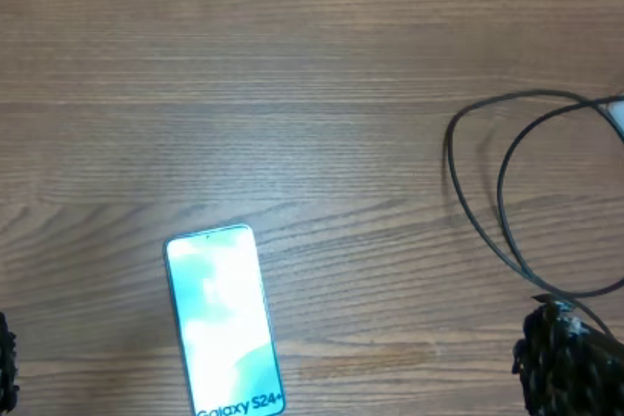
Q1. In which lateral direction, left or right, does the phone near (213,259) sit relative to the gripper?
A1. Left

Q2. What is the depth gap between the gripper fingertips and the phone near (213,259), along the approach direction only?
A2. 0.273 meters

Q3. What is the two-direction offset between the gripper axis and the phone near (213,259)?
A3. Left 0.034 meters, down 0.187 meters

